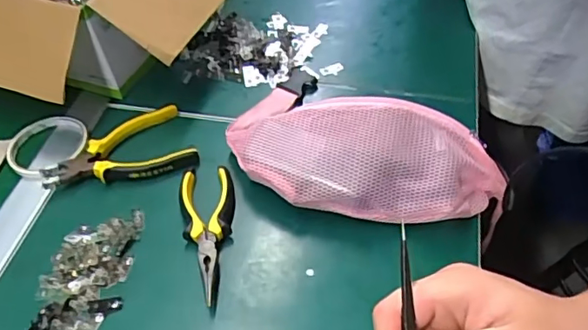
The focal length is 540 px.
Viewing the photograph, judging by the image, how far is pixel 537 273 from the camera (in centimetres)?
116.0

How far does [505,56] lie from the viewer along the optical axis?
2.239ft

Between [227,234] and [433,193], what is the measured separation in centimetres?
20.3

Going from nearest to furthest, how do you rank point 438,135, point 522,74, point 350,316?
point 350,316, point 438,135, point 522,74

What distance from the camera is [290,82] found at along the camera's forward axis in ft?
2.136

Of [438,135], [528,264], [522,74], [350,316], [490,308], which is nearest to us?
[490,308]

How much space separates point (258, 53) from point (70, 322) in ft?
1.244

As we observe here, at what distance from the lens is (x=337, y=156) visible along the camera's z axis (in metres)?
0.519

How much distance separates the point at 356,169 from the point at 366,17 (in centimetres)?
31.0

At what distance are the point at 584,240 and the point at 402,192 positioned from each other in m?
0.820

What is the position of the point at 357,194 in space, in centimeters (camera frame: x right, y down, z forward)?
(6.0, 2.8, 50.4)

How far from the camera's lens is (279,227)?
548 millimetres

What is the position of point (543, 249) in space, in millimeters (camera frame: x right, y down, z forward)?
(533, 181, 1130)

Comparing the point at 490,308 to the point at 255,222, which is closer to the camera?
the point at 490,308

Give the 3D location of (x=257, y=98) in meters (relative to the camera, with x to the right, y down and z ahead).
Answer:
(-0.044, -0.082, 0.660)

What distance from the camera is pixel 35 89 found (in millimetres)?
575

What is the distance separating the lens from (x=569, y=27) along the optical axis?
62.4 centimetres

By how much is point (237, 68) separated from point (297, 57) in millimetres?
79

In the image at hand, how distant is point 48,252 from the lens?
0.524 metres

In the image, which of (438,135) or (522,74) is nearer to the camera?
(438,135)

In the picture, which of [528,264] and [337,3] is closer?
[337,3]

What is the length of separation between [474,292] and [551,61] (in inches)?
19.95

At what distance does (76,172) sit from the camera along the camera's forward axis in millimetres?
577
